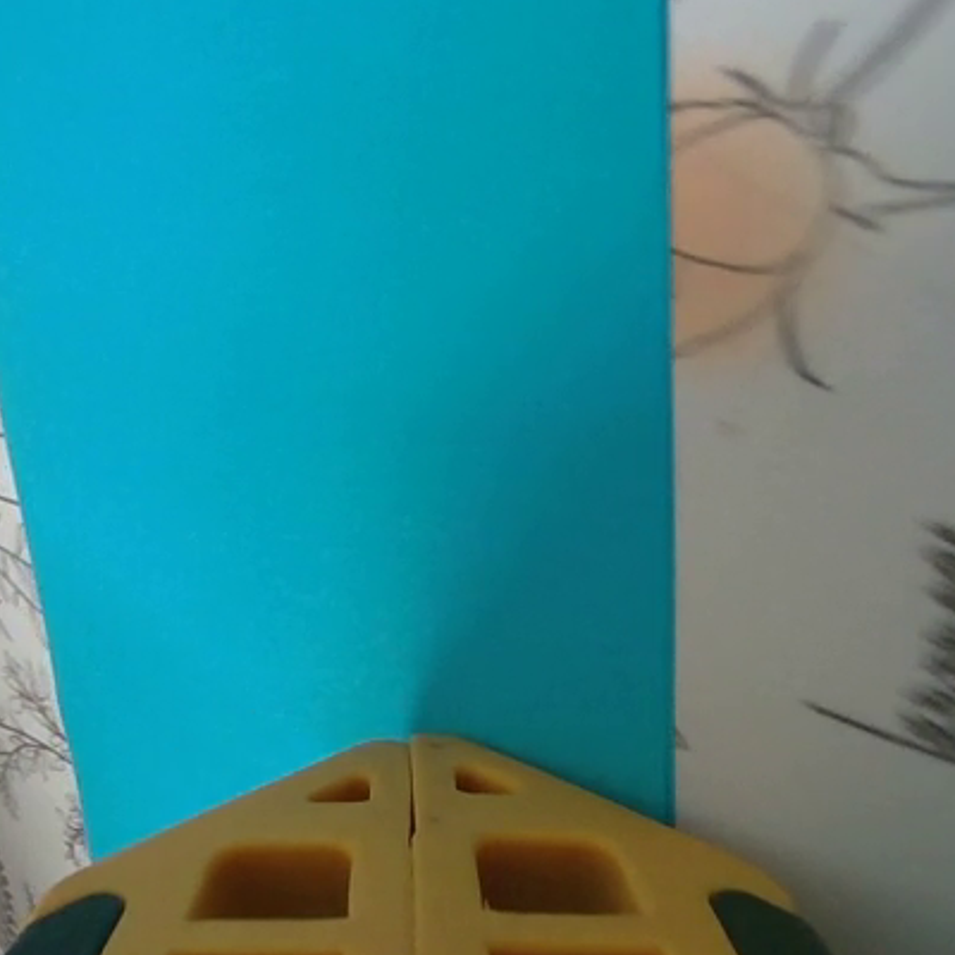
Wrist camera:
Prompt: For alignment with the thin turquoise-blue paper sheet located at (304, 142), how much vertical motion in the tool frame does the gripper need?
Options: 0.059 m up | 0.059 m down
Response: 0.059 m up

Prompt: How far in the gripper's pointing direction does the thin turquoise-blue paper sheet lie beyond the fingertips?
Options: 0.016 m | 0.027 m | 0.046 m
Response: 0.016 m

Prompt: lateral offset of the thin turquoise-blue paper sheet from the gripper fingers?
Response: 0.010 m left

